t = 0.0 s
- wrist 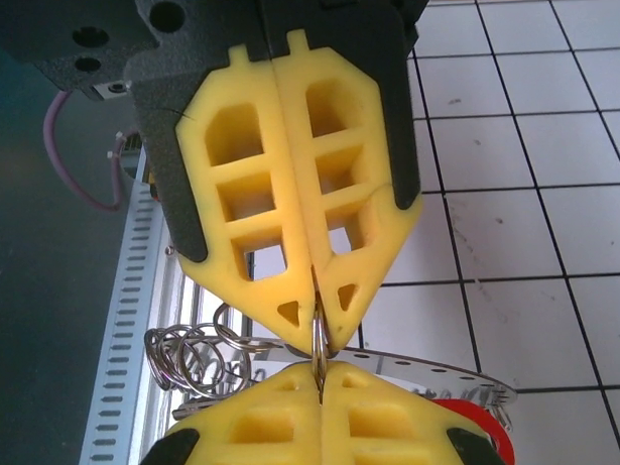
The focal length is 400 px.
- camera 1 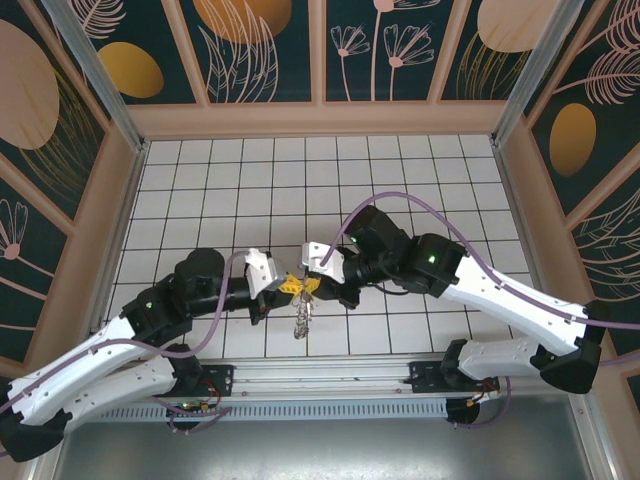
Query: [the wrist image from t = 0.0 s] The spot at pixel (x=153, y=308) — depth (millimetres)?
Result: 373 millimeters
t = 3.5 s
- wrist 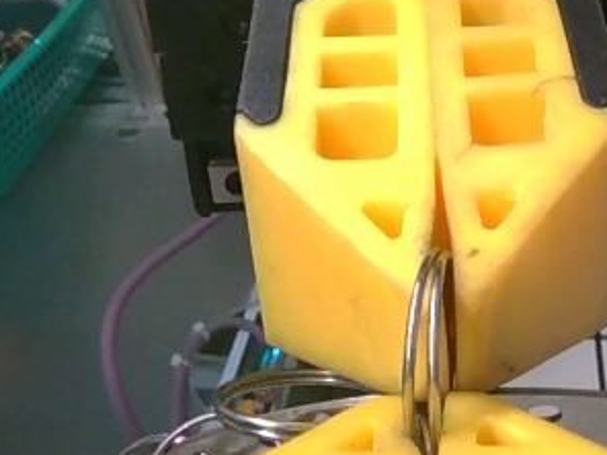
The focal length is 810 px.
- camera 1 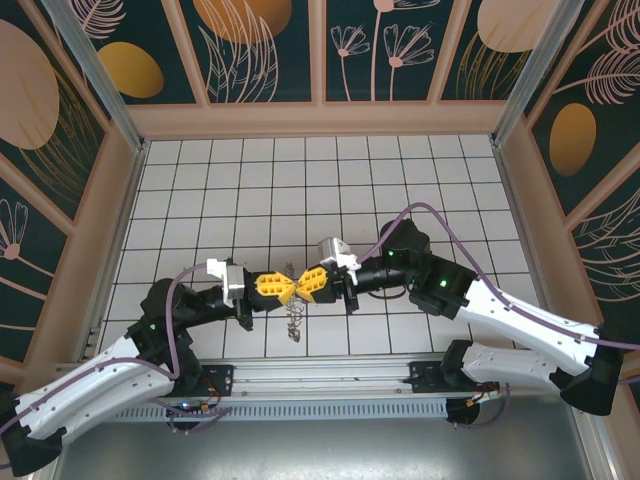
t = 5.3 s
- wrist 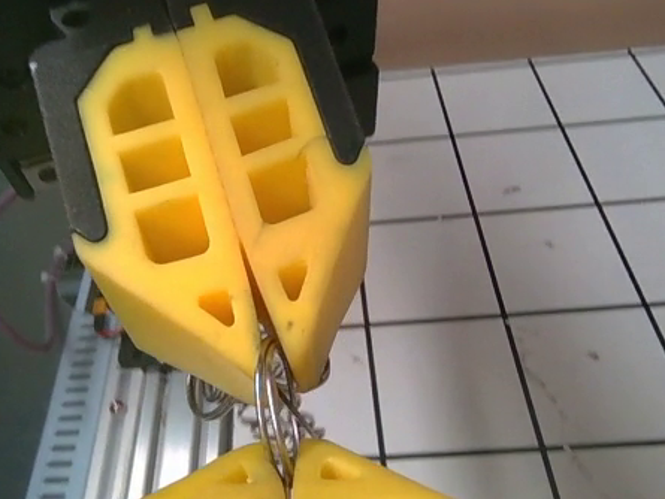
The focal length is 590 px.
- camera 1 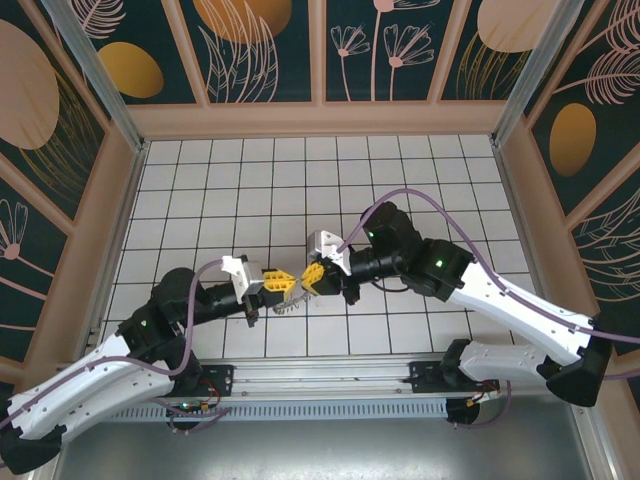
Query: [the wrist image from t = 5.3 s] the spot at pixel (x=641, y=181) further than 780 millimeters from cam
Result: no
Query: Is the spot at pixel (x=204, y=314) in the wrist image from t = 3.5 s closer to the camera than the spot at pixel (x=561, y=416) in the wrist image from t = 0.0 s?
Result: no
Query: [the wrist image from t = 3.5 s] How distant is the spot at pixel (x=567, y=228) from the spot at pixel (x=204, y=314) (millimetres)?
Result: 491 millimeters
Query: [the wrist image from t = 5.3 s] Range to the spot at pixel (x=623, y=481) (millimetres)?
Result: 367 millimeters
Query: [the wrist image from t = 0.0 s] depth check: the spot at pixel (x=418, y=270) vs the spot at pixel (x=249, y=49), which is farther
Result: the spot at pixel (x=418, y=270)
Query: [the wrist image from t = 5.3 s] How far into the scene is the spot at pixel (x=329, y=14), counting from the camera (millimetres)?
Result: 141 millimeters
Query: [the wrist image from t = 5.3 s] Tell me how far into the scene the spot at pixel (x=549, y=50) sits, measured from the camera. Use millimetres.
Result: 653 millimeters
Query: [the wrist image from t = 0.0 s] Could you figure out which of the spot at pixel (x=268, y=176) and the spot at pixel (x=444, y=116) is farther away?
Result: the spot at pixel (x=444, y=116)
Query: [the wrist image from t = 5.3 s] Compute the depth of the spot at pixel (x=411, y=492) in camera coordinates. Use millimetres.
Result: 73 millimeters
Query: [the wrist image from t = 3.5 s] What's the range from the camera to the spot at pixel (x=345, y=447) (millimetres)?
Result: 81 millimeters
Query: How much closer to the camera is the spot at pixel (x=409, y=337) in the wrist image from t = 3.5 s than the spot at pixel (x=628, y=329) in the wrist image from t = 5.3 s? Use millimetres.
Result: 348 millimeters
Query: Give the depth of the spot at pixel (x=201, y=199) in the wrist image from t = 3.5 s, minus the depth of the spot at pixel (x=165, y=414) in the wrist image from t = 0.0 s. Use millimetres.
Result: -156 millimeters
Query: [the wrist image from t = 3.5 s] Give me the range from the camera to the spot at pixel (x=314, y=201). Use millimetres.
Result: 93 millimeters
